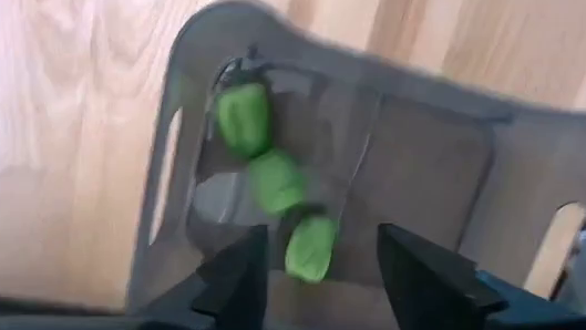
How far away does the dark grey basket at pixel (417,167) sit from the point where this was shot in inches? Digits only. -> 8.7
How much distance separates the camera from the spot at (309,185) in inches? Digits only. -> 8.4
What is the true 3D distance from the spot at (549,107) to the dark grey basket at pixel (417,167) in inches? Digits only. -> 3.7
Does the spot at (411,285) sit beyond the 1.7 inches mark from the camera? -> yes
